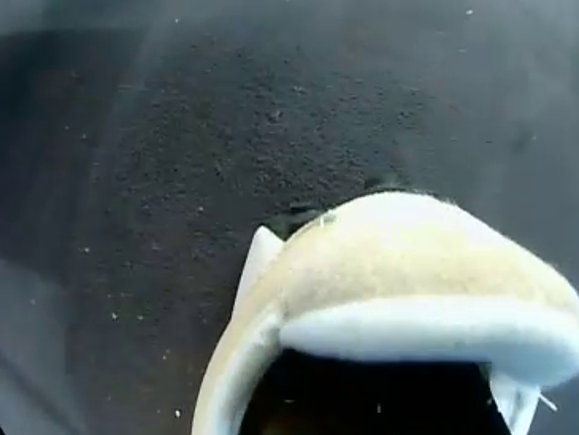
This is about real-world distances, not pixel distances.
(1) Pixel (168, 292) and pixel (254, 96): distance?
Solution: roughly 103 millimetres
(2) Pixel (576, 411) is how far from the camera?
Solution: roughly 130 millimetres
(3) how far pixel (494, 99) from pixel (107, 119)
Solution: roughly 221 millimetres
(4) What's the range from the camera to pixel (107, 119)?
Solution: roughly 160 millimetres
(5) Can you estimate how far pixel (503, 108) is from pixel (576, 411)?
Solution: roughly 210 millimetres
